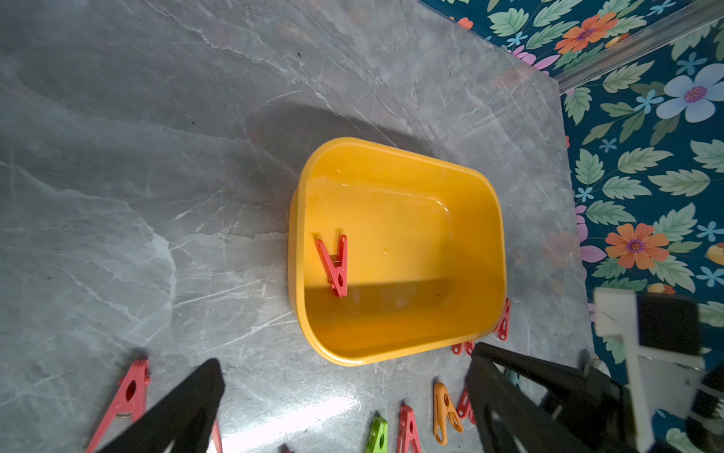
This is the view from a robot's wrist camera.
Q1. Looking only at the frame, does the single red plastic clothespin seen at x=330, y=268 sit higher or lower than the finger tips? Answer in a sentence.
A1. In the frame, the single red plastic clothespin seen at x=330, y=268 appears higher than the finger tips.

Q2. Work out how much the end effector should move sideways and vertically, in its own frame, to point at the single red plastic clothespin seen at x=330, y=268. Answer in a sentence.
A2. The alignment correction needed for the single red plastic clothespin seen at x=330, y=268 in the gripper's own frame is 0.019 m left and 0.052 m down.

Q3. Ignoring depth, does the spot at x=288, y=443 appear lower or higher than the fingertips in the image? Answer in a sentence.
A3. In the image, the spot at x=288, y=443 appears lower than the fingertips.

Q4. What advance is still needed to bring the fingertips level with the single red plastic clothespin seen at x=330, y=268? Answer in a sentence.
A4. The approach depth from the fingertips to the single red plastic clothespin seen at x=330, y=268 is about 0.135 m.

